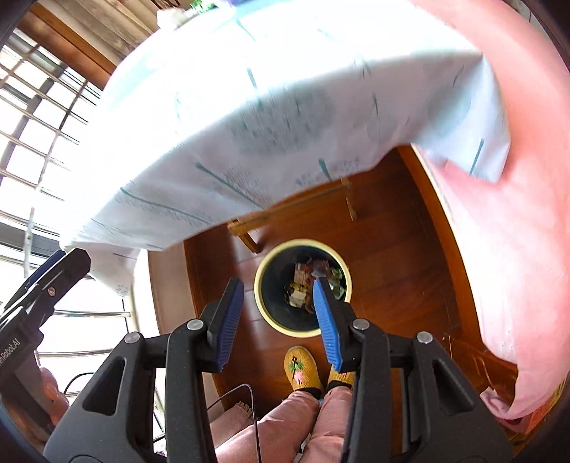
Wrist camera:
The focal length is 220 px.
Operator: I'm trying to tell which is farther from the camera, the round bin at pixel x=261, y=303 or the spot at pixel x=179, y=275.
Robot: spot at pixel x=179, y=275
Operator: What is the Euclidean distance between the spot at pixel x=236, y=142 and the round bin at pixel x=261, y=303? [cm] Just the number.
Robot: 45
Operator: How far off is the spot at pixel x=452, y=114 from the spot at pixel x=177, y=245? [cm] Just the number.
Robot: 94
